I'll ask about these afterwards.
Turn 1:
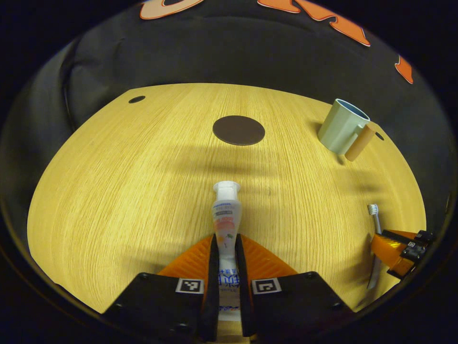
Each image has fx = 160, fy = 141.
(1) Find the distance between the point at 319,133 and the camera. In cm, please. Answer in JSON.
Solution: {"estimate_cm": 23.4}
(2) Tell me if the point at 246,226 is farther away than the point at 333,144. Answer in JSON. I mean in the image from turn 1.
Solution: {"estimate": false}
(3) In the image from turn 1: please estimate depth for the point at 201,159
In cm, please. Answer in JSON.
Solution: {"estimate_cm": 18.9}
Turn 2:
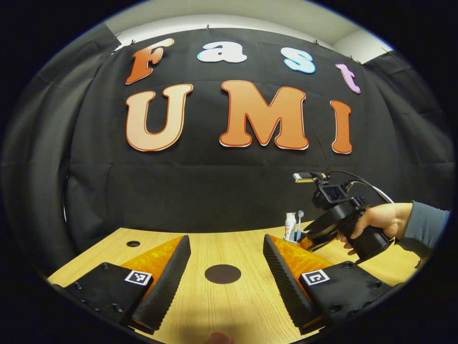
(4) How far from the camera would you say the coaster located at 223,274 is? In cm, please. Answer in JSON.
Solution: {"estimate_cm": 32.4}
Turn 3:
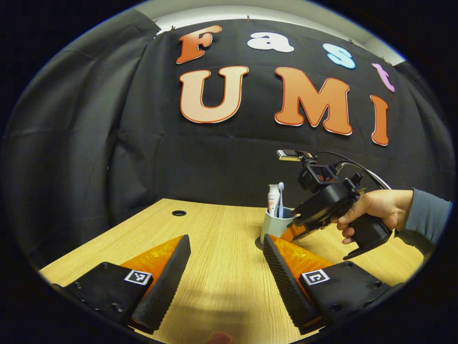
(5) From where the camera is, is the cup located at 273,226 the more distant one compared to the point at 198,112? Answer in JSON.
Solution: {"estimate": false}
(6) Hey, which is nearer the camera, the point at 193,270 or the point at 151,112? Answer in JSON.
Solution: {"estimate": "point at 193,270"}
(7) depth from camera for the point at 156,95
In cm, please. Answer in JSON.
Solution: {"estimate_cm": 64.2}
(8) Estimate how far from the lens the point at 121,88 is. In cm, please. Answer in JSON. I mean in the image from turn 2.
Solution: {"estimate_cm": 53.5}
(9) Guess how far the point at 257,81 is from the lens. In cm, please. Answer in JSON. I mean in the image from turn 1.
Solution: {"estimate_cm": 36.3}
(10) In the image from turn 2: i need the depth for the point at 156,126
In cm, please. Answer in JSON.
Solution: {"estimate_cm": 55.7}
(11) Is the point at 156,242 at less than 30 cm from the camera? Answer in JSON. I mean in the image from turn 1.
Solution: {"estimate": true}
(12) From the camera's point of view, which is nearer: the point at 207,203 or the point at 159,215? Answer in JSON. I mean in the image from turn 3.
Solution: {"estimate": "point at 159,215"}
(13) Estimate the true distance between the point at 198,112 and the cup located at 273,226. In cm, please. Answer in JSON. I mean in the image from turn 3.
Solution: {"estimate_cm": 58.8}
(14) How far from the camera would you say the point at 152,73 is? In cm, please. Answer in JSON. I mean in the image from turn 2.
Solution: {"estimate_cm": 53.3}
